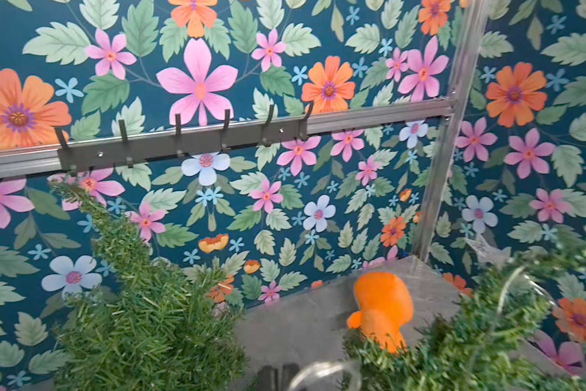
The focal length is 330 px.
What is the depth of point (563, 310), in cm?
66.4
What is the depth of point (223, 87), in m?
0.545
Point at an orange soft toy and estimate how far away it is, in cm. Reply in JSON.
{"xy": [384, 300], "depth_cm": 66.8}
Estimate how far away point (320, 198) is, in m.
0.739
